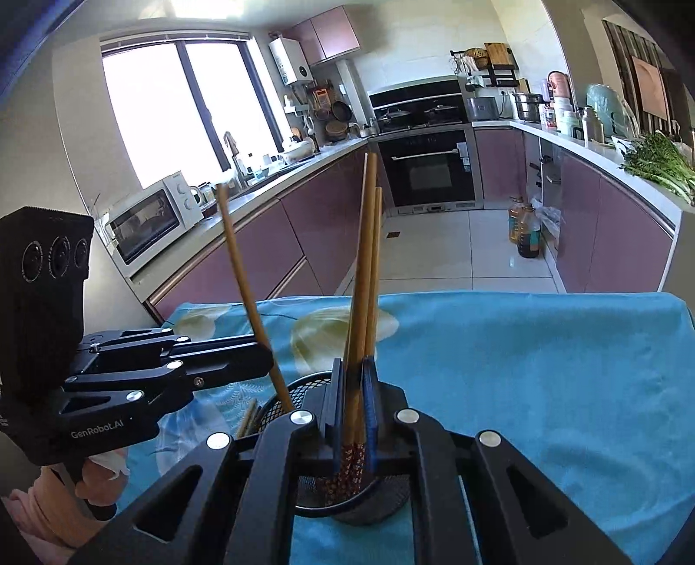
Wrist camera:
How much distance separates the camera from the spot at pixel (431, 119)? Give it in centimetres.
178.7 centimetres.
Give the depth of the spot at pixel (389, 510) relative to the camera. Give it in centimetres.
14.3 centimetres.
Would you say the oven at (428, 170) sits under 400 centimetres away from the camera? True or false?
True.
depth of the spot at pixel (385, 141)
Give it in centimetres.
195.1 centimetres.
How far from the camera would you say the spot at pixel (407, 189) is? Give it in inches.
86.3 inches.
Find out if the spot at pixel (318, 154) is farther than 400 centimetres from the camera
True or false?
False.
